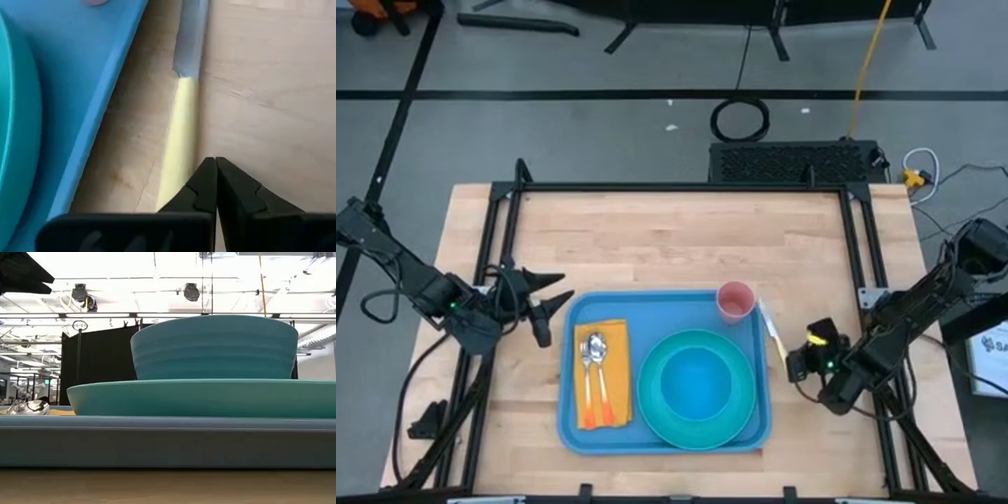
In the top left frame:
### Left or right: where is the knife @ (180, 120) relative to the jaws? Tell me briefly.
To grasp the knife @ (180, 120), the jaws have to slide left.

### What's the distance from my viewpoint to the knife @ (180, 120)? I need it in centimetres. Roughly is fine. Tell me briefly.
Along the camera's viewing axis, the knife @ (180, 120) is 10 cm out.

